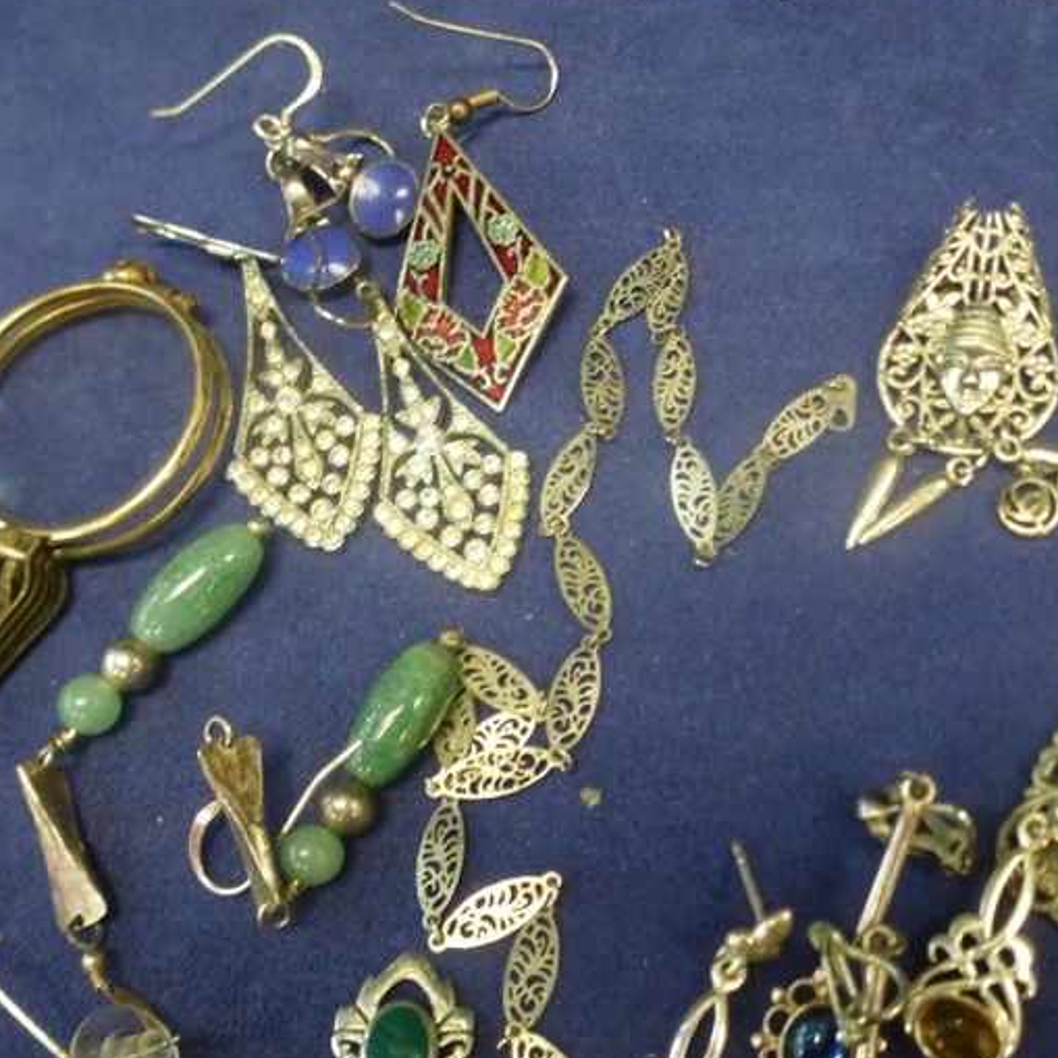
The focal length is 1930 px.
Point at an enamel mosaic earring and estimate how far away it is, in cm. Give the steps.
Pixel: (497, 235)
Opposite edges: (464, 28), (493, 410)
Size in pixels = sqrt((493 - 464)**2 + (410 - 28)**2) = 383 px
Actual size ~ 4.3 cm
Depth = focal length * actual size / size in pixels = 1930 * 4.3 / 383 = 21.7 cm
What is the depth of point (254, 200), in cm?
22.6
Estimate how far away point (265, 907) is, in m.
0.199
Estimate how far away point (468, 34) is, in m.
0.230
